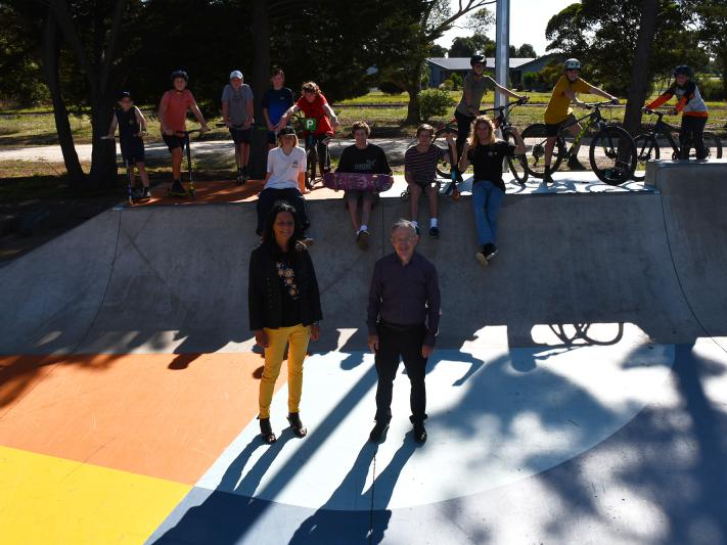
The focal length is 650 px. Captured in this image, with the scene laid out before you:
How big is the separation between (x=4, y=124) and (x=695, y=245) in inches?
1759

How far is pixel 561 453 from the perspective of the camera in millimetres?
4868

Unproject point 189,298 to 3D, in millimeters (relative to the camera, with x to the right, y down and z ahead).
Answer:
(-2176, 320, 8121)

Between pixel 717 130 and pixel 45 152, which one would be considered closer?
pixel 45 152

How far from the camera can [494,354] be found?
6.66 metres

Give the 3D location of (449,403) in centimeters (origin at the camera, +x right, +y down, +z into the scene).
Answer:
(75, 115, 569)

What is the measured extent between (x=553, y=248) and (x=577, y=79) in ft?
8.08

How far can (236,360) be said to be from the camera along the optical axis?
6.80m

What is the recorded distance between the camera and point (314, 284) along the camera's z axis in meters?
4.97

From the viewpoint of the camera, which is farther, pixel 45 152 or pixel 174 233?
pixel 45 152

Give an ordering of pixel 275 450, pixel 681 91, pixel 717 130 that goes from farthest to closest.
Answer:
pixel 717 130 > pixel 681 91 > pixel 275 450

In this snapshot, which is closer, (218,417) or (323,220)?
(218,417)

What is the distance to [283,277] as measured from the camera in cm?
485

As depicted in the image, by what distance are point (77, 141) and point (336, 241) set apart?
84.9ft

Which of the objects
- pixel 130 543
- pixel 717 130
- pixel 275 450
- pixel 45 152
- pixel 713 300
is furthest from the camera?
pixel 717 130

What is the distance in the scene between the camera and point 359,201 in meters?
8.34

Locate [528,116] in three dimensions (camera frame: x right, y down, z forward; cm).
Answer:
(922, -877, 3646)

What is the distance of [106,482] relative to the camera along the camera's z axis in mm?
4759

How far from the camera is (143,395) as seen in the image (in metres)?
6.09

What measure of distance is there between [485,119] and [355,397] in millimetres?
3833

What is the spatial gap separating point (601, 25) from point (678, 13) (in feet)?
11.9

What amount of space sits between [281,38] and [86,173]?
752cm

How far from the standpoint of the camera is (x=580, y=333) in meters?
7.05
